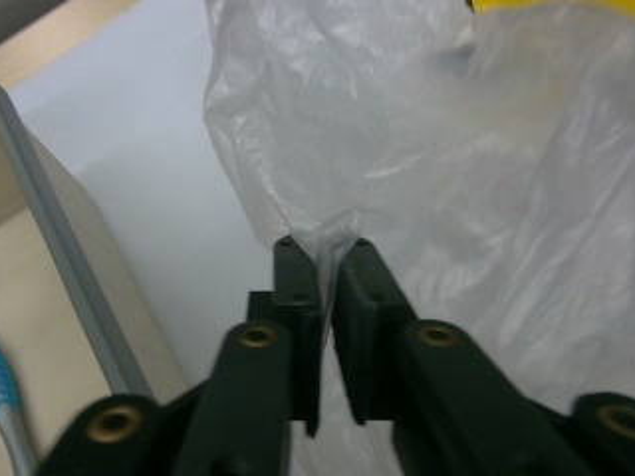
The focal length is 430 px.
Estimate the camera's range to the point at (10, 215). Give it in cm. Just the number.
23.7

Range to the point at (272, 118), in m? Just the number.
0.167

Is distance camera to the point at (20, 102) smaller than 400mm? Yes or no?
yes

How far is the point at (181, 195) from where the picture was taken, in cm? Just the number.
23.3

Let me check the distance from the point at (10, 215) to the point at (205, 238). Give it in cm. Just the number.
12.3

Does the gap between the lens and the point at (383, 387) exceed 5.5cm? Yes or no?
yes

